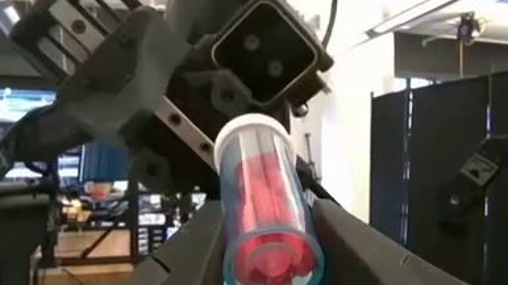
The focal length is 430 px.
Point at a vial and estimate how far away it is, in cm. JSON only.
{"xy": [263, 209], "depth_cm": 9.6}
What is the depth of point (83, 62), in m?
0.188
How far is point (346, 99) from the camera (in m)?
4.537
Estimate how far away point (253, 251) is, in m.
0.089
